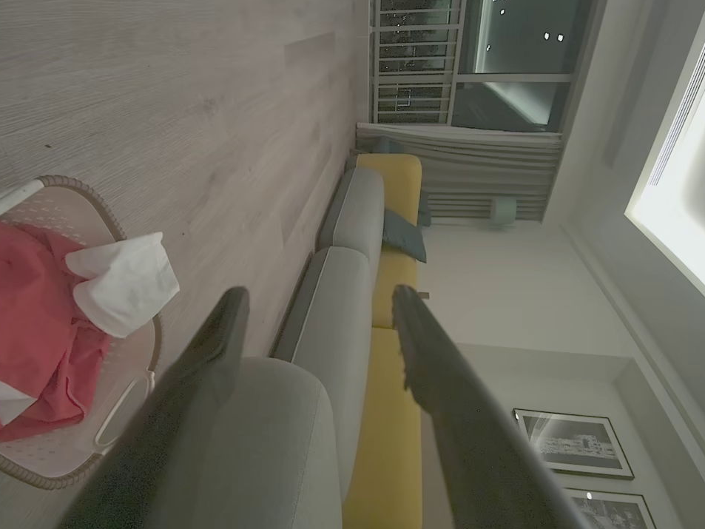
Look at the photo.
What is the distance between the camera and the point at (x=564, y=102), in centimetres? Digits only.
422.1

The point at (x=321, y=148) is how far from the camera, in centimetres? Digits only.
229.3

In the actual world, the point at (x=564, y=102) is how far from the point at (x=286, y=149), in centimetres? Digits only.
407.4

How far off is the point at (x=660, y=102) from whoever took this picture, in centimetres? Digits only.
325.1

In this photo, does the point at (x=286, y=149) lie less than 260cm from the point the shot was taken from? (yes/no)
Yes

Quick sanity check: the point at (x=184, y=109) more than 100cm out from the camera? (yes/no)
No

